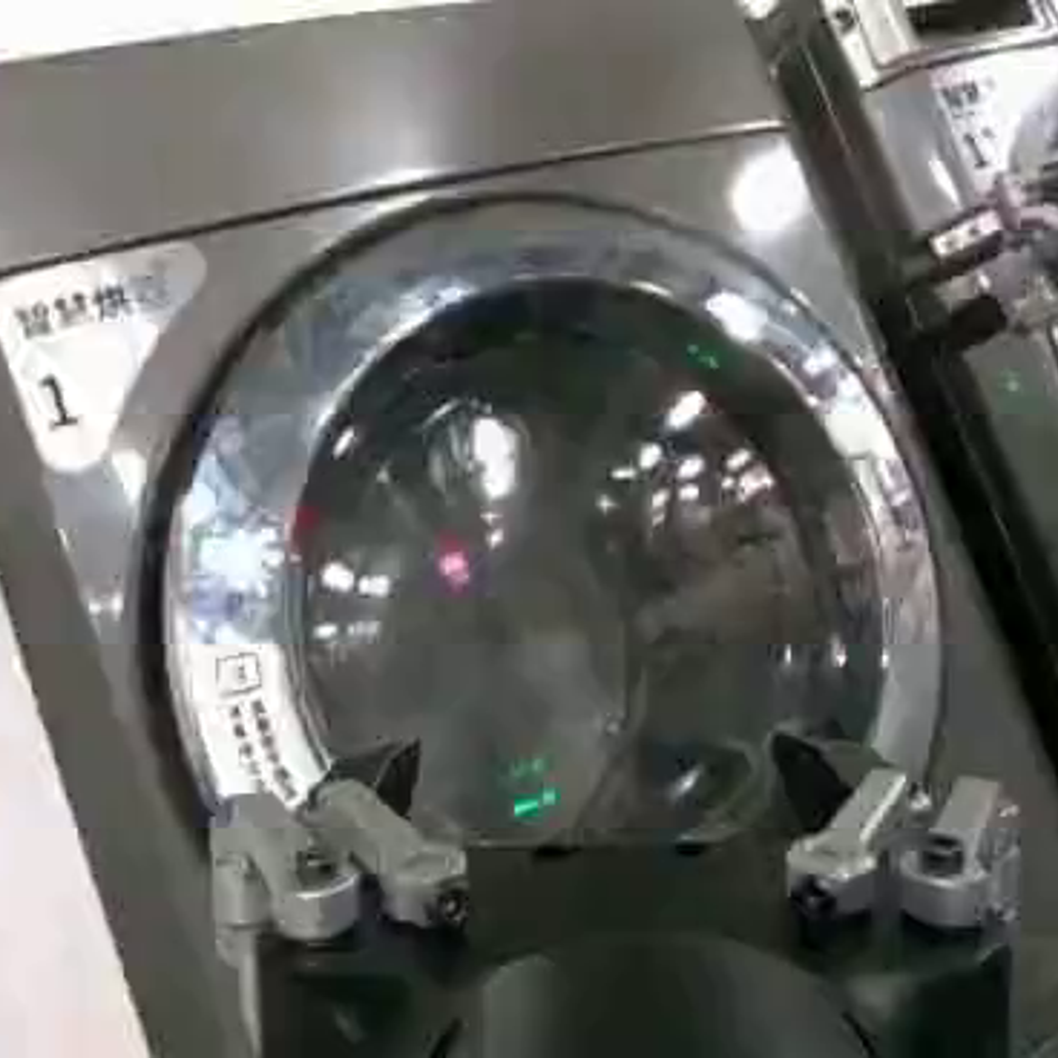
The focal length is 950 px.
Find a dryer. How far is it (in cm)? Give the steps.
Position in the image: (449, 472)
Opposite edges: (45, 718), (908, 442)
Span in the image = sqrt((908 - 45)^2 + (718 - 442)^2) = 906 px
Actual span ≈ 62.2 cm
Depth = focal length * actual span / span in the image = 950 * 62.2 / 906 = 65.2 cm
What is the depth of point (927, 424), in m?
0.86
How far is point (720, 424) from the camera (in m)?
0.74
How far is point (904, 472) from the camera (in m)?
0.73
